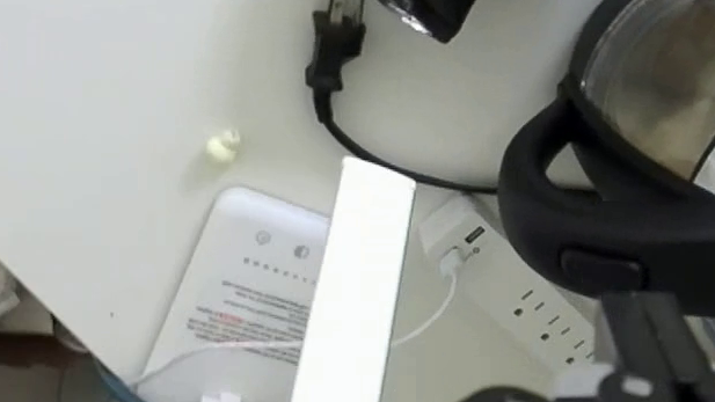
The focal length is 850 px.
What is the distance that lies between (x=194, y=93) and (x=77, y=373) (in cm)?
76.3

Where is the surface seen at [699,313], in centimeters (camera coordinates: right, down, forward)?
(13.1, 4.3, 31.1)

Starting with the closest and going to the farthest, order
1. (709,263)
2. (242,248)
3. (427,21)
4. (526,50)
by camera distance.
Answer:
(709,263) < (427,21) < (526,50) < (242,248)

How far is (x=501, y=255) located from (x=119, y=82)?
237 millimetres

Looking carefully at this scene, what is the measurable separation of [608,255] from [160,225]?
290mm

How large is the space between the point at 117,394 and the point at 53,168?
152 millimetres

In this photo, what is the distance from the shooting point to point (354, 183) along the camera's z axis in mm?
364

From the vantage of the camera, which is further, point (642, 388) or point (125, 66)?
point (125, 66)

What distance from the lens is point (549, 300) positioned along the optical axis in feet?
1.763

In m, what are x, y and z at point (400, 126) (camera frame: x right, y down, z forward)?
(0.025, -0.042, 0.492)

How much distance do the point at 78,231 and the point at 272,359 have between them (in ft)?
0.445

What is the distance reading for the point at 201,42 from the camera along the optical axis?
1.539 ft

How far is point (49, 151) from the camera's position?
49.4cm

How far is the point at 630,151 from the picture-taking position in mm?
364

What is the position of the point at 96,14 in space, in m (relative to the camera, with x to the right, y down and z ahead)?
(-0.129, -0.094, 0.462)

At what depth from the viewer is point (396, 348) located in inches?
22.33

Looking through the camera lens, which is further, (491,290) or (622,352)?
(491,290)

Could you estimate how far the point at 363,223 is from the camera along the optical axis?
1.177 ft

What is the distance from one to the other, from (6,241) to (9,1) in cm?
13.8

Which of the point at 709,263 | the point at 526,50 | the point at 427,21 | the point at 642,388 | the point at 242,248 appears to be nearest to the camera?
the point at 642,388

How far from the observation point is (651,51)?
39.3 centimetres

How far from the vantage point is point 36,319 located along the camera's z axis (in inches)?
38.09
